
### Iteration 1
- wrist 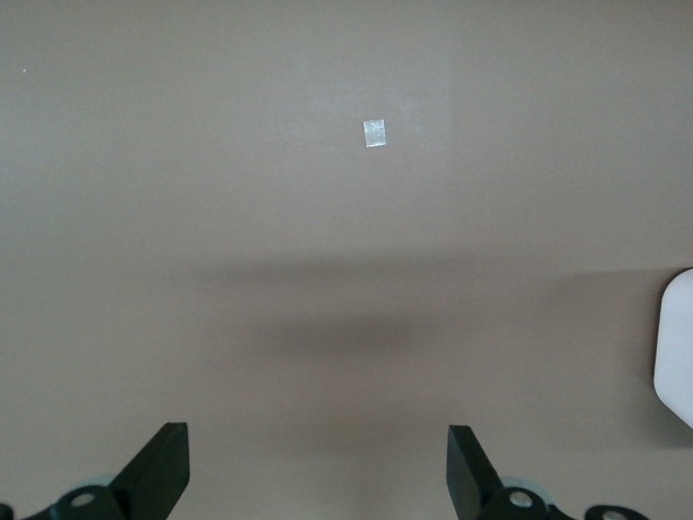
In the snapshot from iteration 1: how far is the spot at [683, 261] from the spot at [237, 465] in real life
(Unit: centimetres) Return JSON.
{"value_cm": 62.1}

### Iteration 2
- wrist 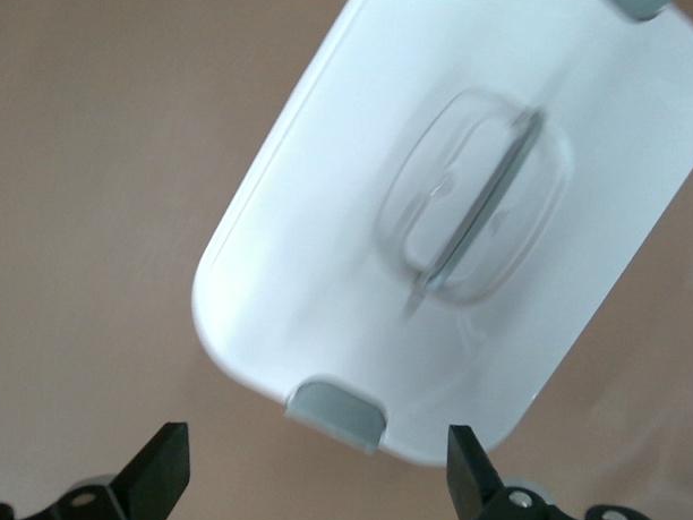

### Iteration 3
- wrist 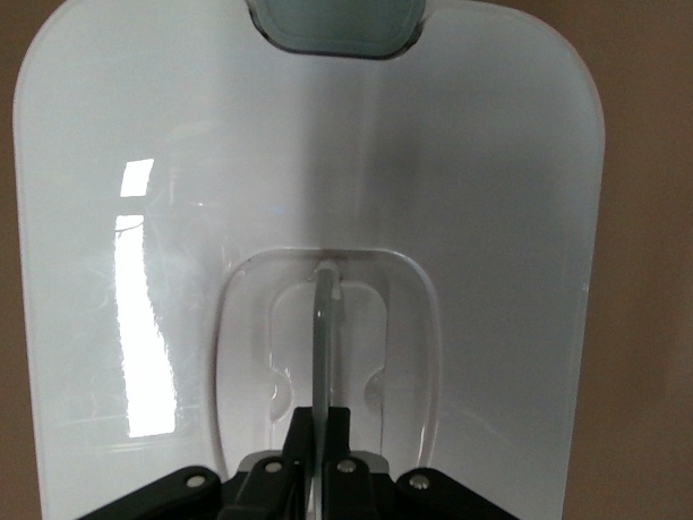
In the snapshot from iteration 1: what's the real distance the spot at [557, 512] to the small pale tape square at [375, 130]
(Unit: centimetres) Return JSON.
{"value_cm": 42.9}
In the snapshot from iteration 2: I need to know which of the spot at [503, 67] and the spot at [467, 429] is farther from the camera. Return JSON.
{"value": "spot at [503, 67]"}
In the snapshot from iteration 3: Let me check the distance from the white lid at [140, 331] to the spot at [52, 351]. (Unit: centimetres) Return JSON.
{"value_cm": 3.5}
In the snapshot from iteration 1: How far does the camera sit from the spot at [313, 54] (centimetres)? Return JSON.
{"value_cm": 46.7}
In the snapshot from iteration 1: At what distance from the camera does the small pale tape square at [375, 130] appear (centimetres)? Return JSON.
{"value_cm": 48.2}
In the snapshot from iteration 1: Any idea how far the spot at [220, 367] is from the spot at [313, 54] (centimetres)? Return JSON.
{"value_cm": 38.4}
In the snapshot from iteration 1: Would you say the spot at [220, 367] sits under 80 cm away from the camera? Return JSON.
{"value": true}
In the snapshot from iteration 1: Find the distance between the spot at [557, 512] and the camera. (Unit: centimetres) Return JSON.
{"value_cm": 10.5}
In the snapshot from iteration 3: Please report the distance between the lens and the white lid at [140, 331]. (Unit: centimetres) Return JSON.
{"value_cm": 18.1}
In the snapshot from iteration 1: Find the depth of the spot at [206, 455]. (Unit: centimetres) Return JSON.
{"value_cm": 58.3}
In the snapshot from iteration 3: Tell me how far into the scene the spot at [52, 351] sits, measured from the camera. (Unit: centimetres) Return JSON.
{"value_cm": 17.6}
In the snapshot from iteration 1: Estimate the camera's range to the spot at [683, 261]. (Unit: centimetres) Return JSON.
{"value_cm": 52.0}
